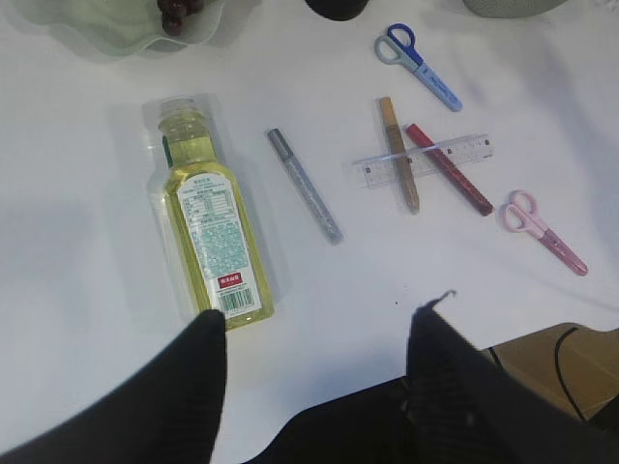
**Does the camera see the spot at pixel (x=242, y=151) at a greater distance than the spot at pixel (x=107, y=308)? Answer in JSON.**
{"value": true}

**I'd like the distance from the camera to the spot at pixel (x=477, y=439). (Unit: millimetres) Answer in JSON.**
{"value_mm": 77}

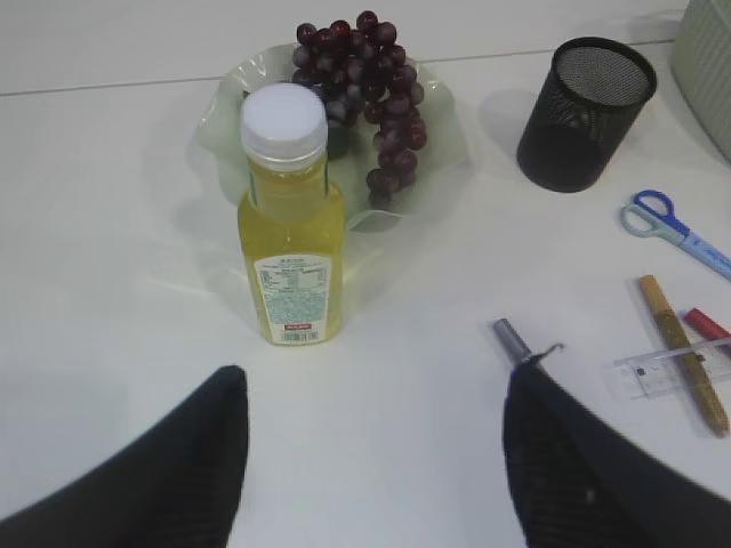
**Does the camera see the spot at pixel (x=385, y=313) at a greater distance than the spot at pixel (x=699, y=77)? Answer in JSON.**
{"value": false}

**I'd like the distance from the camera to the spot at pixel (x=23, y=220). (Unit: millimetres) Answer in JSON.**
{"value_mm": 459}

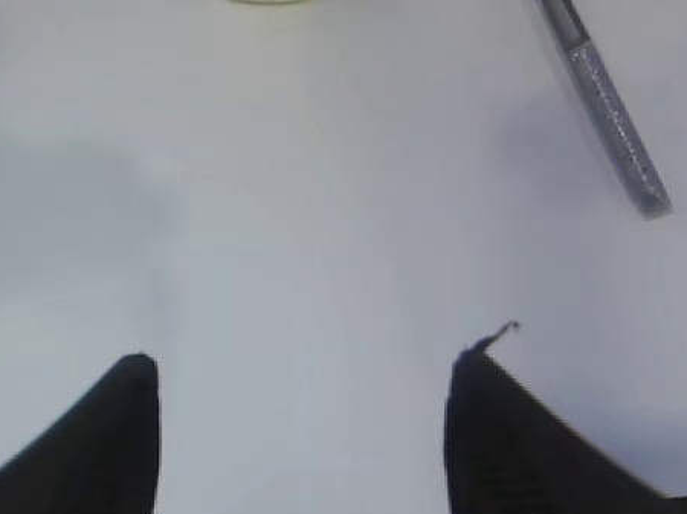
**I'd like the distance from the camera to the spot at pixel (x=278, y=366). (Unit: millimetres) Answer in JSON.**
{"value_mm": 374}

